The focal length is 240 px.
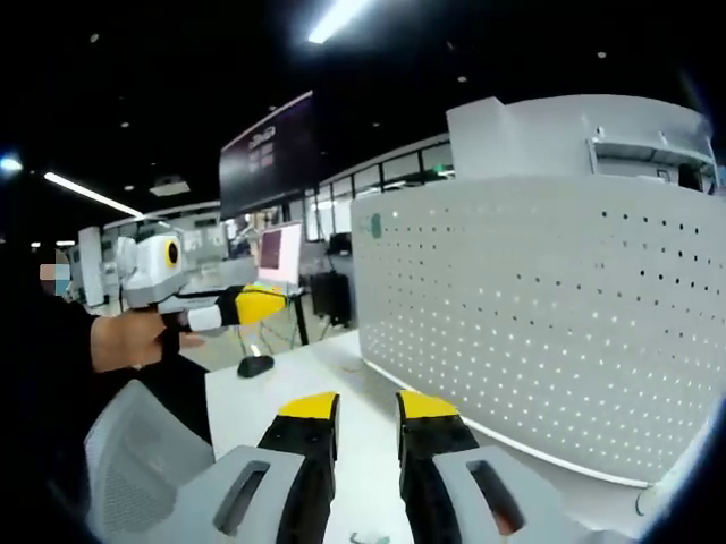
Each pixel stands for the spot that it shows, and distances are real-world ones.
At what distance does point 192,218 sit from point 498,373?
19.583ft

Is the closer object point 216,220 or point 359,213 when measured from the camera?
point 359,213

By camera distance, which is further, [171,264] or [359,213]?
[359,213]

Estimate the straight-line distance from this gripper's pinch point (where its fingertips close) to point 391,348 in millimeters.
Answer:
342

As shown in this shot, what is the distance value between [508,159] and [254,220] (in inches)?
169.66

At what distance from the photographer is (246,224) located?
4374 millimetres

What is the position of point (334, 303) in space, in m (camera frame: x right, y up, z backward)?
(-0.360, -0.256, -2.624)

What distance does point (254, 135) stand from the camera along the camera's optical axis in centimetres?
69.9

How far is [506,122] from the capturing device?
194.4cm

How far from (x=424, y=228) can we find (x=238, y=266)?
3.877 meters

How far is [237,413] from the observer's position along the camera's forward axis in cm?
36.1

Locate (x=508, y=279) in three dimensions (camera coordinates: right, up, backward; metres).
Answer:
(0.167, 0.001, -0.248)

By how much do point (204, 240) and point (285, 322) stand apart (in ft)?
10.167

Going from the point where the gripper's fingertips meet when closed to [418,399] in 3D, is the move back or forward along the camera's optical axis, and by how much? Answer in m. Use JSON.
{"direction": "back", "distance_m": 0.034}

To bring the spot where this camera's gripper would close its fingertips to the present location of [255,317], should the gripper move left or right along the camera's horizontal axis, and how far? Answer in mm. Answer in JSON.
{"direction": "left", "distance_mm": 114}

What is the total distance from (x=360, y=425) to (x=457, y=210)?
1.198 feet

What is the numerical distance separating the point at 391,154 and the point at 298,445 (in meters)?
4.840

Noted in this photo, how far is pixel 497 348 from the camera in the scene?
0.272 metres

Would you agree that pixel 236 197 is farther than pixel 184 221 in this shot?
No

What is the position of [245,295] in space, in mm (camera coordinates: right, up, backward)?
(-113, -14, -203)

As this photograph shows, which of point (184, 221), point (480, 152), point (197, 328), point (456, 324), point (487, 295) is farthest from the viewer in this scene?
point (184, 221)

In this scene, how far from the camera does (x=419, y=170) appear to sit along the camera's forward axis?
3.941 meters

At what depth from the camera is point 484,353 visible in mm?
288

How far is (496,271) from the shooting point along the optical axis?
26.0 centimetres

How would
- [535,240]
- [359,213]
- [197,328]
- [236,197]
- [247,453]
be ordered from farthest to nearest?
[236,197] → [359,213] → [535,240] → [197,328] → [247,453]

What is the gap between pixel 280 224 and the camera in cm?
87.6

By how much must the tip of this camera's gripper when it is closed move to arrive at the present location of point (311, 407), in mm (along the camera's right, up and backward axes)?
(-33, 5, 44)
